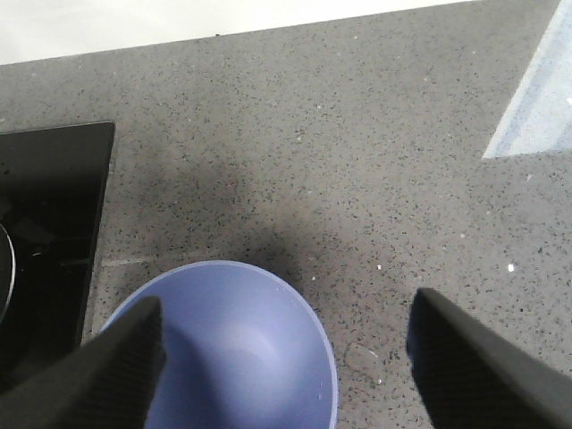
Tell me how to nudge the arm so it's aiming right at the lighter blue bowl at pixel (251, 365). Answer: Left: 25 millimeters, down: 145 millimeters
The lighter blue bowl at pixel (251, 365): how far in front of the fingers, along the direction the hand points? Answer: About 153 millimeters
